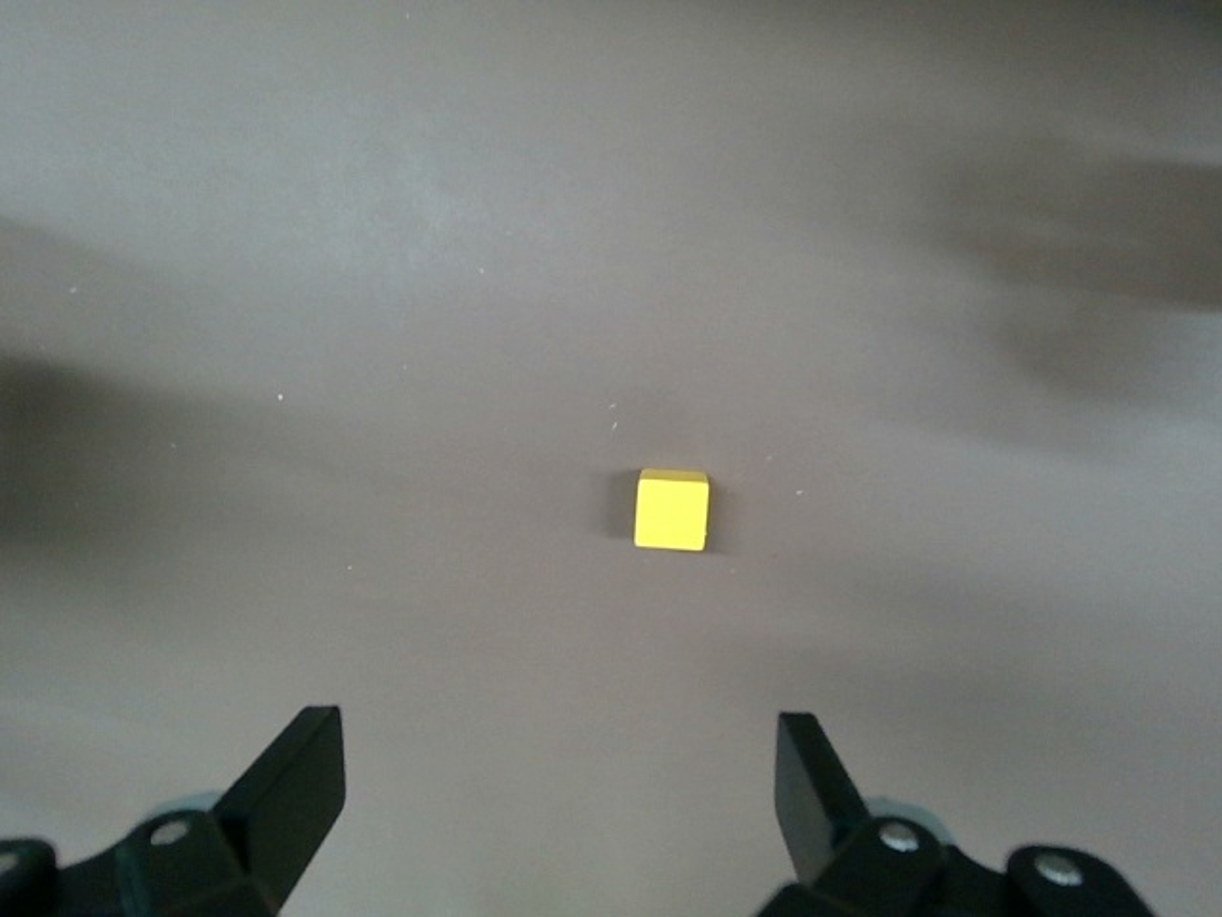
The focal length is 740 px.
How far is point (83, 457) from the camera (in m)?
0.609
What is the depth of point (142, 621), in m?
0.627
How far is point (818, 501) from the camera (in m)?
0.561
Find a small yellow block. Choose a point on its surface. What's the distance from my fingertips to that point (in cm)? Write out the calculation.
Where the fingertips would meet: pixel (567, 730), depth: about 16.4 cm
Small yellow block: pixel (673, 497), depth: about 52.5 cm
Forward = object depth - fingertip depth = 52.5 - 16.4 = 36.1 cm
Right of the fingertips: about 5.1 cm
Down from the fingertips: about -3.4 cm
Straight-line distance = sqrt(forward^2 + right^2 + down^2) = sqrt(36.1^2 + 5.1^2 + (-3.4)^2) = 36.6 cm
